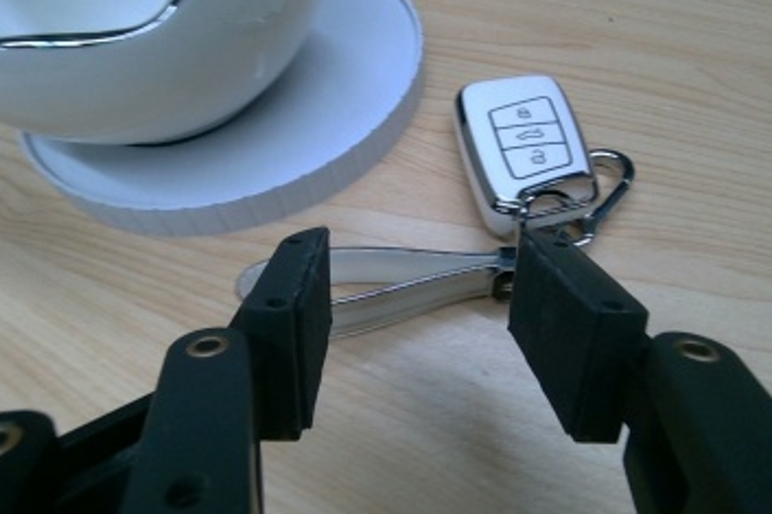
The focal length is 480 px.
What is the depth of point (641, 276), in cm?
14.6
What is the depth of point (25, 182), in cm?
18.7
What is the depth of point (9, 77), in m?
0.116
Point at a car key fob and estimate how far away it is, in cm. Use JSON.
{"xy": [525, 154], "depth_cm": 15.0}
